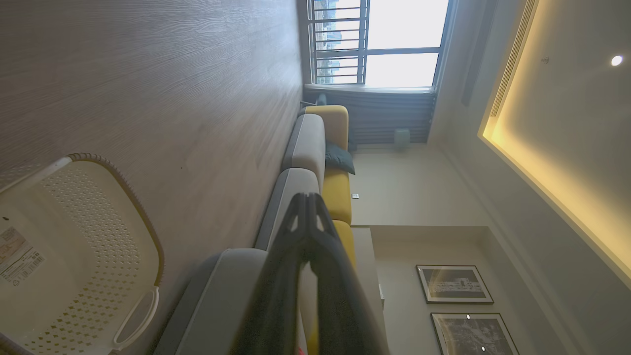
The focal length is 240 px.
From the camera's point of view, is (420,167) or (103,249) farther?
(420,167)

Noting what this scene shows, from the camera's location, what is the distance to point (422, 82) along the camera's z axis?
382.6 centimetres

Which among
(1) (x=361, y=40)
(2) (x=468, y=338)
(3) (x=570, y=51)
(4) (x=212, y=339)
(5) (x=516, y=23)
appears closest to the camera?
(4) (x=212, y=339)

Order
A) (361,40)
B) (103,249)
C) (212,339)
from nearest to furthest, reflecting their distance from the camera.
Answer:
(103,249) → (212,339) → (361,40)

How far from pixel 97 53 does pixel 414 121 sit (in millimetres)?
4082

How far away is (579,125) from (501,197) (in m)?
1.068

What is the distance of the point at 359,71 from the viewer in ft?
12.446

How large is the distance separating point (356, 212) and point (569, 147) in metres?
2.279

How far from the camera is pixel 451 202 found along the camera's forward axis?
302.8 centimetres

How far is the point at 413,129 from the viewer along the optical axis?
4024mm

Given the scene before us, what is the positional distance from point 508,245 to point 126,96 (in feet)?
10.936

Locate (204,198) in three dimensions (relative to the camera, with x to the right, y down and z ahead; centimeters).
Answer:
(-41.5, 10.5, 92.0)

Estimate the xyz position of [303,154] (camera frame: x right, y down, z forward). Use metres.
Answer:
(-0.087, -0.152, 2.164)

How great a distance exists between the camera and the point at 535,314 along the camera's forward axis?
2064mm

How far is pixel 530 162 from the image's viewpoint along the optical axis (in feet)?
9.088

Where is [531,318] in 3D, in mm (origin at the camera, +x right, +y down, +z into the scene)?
(2012, 1359, 2103)

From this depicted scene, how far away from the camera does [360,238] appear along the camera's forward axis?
254.8cm

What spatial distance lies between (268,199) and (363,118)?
8.874 ft

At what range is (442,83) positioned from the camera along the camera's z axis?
3.546 m

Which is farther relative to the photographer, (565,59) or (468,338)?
(565,59)

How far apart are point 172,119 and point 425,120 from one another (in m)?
3.965

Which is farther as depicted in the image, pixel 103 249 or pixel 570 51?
pixel 570 51

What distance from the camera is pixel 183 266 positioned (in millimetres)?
780
